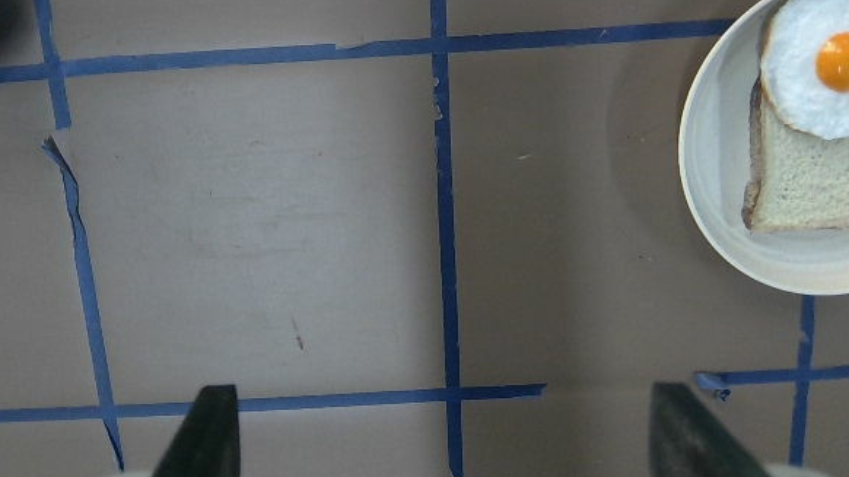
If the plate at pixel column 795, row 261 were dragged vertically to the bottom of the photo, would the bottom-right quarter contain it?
yes
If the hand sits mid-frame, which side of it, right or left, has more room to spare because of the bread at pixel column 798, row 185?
left
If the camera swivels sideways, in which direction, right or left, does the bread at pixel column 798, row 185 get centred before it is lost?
right
